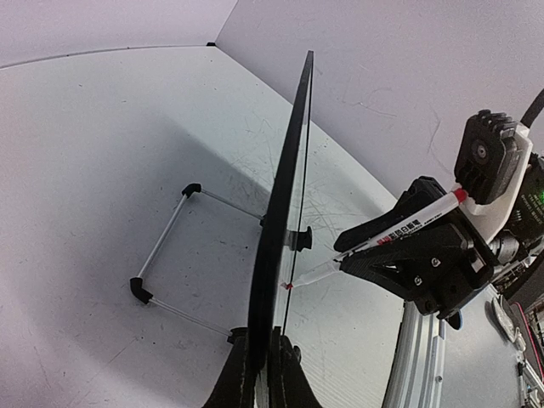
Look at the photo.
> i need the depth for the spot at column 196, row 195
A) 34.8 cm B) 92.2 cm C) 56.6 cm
A
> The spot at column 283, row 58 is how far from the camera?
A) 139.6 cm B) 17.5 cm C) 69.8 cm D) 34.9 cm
C
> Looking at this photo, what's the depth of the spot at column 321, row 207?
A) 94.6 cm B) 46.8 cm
B
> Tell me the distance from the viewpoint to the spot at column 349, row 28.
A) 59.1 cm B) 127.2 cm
A
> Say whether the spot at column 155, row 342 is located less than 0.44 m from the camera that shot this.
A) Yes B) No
A
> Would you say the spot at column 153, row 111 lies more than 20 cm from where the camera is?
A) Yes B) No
A
